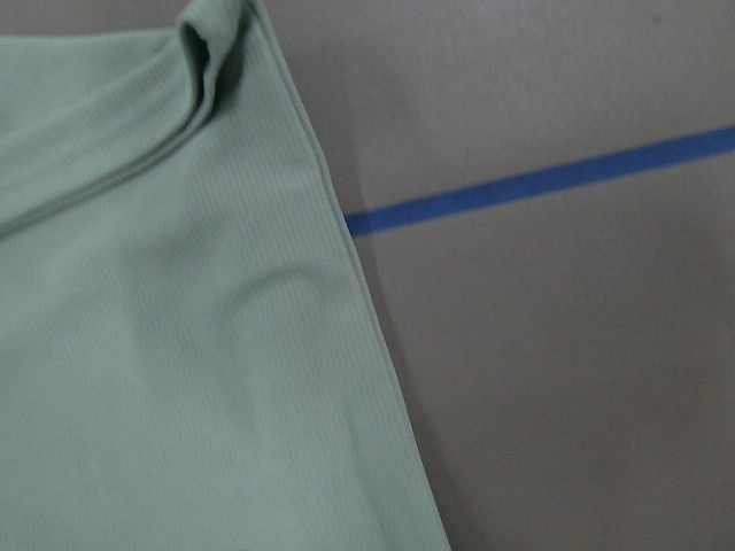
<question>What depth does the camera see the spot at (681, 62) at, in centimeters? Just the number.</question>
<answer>18.3</answer>
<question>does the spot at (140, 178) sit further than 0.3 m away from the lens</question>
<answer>no</answer>
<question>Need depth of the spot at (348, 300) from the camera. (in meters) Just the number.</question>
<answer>0.200</answer>
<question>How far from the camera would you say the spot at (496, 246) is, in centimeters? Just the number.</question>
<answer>19.4</answer>
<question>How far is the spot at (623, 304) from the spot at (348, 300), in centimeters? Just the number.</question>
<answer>9.8</answer>
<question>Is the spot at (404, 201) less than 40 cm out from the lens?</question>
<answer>yes</answer>
